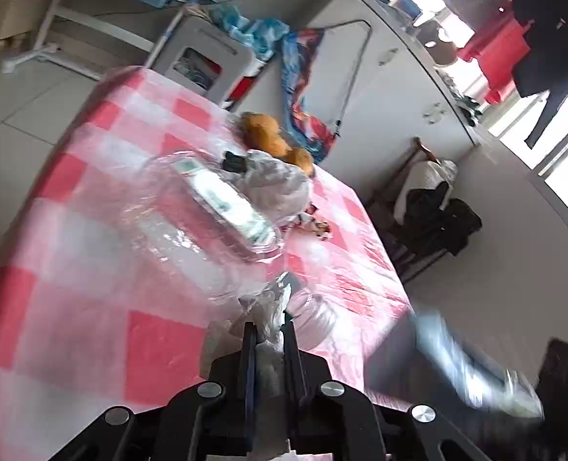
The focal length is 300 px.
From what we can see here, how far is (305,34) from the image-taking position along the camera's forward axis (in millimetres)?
1044

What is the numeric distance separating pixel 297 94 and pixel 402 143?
67.8 centimetres

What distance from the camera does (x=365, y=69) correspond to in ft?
3.928

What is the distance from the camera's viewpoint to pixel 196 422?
0.191ft

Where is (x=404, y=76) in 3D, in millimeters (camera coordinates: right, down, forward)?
(594, -756, 1238)

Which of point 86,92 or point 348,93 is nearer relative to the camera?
point 86,92

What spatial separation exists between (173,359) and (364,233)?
42.6cm

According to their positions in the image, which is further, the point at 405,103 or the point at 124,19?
the point at 405,103

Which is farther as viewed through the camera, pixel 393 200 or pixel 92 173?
pixel 393 200

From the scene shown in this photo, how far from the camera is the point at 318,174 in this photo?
1.817ft

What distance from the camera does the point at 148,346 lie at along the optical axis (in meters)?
0.140

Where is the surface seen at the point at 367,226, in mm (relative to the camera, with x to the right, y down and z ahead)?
(157, -9, 549)

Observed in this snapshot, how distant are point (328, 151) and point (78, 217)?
1379 millimetres

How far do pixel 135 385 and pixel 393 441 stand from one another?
4.75 inches

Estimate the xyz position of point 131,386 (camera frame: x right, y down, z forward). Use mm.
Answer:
(-74, 75, 118)

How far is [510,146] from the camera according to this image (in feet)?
4.794

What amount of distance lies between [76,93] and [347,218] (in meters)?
1.153

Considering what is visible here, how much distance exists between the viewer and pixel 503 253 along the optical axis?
1205mm

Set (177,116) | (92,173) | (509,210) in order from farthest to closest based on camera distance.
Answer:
(509,210) → (177,116) → (92,173)

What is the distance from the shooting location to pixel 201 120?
37.3 cm

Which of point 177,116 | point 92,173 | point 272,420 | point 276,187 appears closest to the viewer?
point 272,420

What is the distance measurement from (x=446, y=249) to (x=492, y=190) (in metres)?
0.527

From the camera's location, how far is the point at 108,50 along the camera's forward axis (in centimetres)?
107.3
